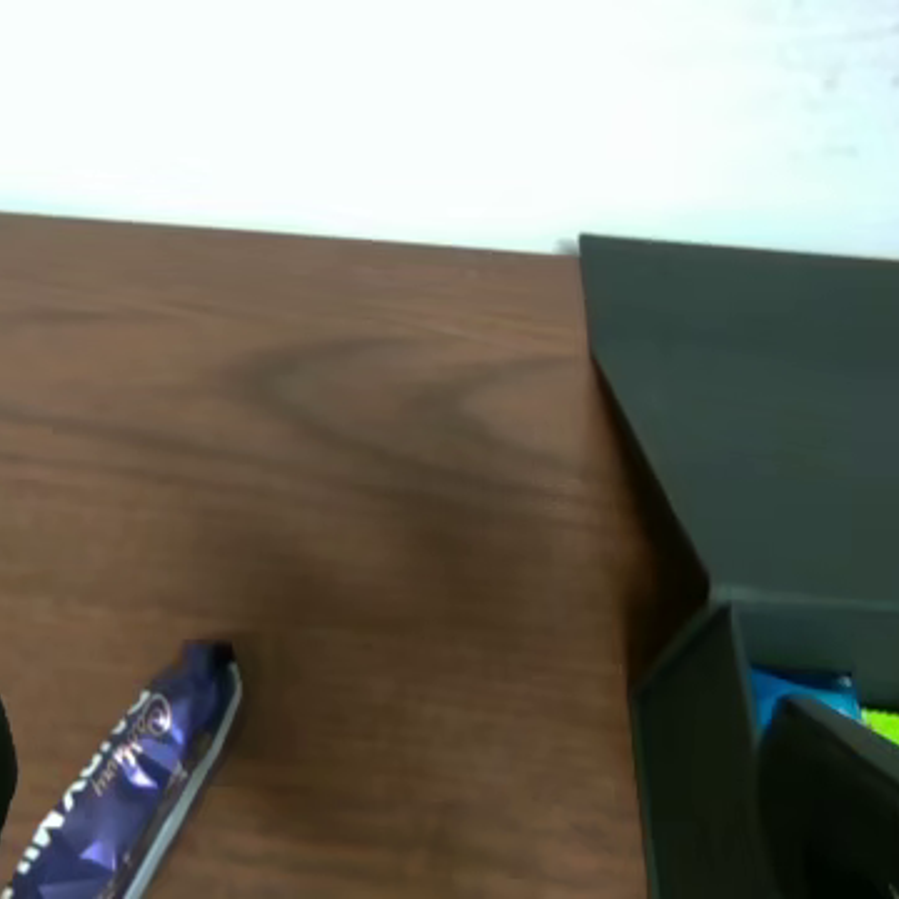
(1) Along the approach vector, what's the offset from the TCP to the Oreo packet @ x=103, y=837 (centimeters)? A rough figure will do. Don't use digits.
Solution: nine centimetres
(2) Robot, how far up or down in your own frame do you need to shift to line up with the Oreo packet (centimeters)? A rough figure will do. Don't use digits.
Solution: down: thirteen centimetres
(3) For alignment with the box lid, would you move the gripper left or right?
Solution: right
